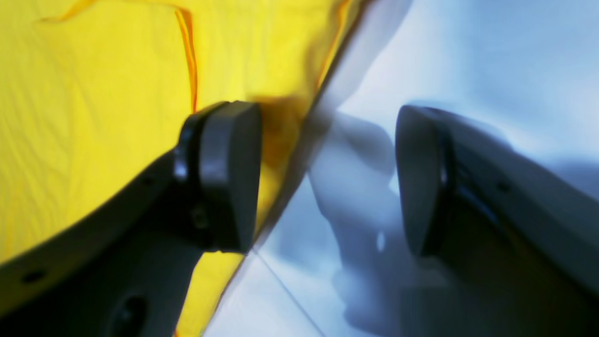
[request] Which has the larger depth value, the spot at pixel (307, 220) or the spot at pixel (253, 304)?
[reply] spot at pixel (253, 304)
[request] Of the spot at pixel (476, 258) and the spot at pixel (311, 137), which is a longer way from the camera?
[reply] spot at pixel (311, 137)
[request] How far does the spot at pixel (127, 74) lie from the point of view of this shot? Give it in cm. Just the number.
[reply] 18.3
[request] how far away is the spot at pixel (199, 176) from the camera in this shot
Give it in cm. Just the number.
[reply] 8.3
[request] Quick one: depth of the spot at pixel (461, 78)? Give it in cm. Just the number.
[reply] 11.1
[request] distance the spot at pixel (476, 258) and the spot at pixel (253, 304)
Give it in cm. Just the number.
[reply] 13.9
